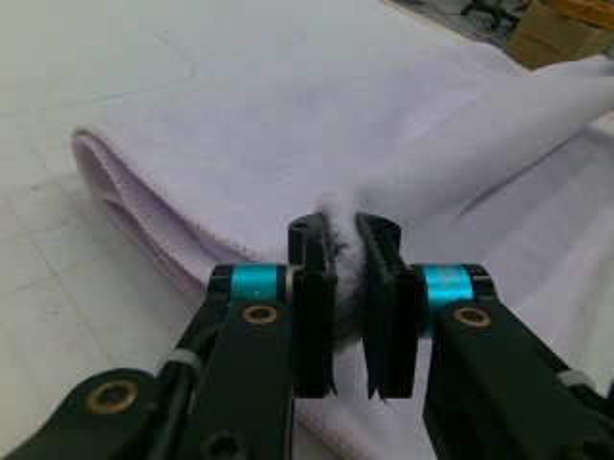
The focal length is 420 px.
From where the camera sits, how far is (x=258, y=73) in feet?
0.973

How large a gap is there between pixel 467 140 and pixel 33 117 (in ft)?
0.691

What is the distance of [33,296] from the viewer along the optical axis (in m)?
0.138

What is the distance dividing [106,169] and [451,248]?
155 mm

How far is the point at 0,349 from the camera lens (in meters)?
0.124

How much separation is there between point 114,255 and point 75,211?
0.029 m

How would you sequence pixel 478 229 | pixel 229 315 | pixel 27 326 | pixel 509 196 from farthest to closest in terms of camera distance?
pixel 509 196 > pixel 478 229 > pixel 27 326 > pixel 229 315

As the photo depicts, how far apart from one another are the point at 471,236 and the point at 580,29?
8.747 feet

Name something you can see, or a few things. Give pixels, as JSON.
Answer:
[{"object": "towel", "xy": [430, 161]}]

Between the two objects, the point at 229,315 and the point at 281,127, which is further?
the point at 281,127

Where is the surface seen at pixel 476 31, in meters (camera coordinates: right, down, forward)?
(1.206, -1.414, 2.967)

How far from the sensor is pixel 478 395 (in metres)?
0.057

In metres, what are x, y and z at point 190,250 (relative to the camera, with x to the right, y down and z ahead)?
(-0.038, 0.007, 0.135)

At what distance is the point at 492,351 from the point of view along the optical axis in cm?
6.3

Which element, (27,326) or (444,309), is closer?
(444,309)

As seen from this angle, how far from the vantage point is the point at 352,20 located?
1.434 feet

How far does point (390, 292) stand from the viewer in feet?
0.256

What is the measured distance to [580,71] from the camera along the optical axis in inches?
11.07
